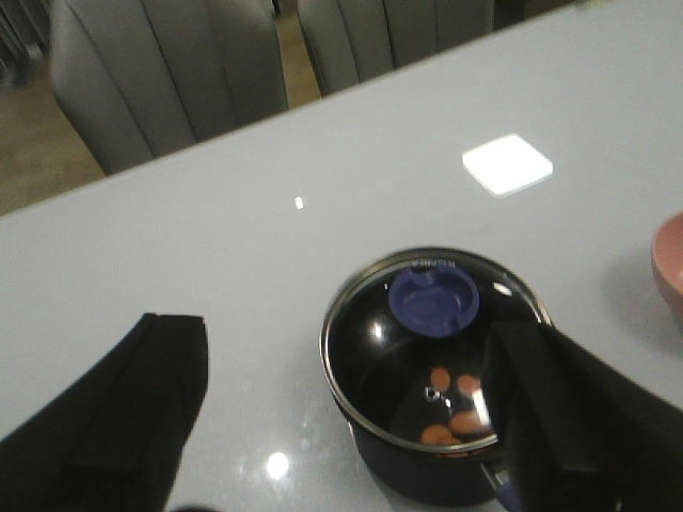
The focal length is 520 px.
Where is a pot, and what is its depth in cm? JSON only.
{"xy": [407, 324], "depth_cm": 34.7}
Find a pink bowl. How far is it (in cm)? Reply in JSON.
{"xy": [667, 242], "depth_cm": 46.2}
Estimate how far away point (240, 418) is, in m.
0.47
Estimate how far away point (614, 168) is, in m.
0.62
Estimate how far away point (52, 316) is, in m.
0.60
